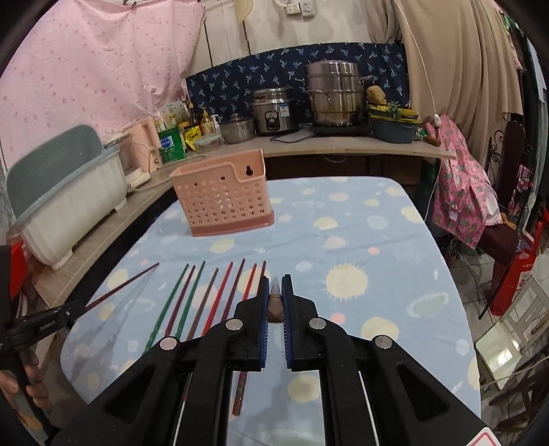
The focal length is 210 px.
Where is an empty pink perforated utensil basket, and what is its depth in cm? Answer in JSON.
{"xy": [223, 199], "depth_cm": 39.6}
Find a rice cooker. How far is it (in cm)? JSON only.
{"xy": [272, 109], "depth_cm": 94.1}
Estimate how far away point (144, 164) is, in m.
0.73
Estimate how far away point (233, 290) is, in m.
0.30
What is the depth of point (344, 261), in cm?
31.8
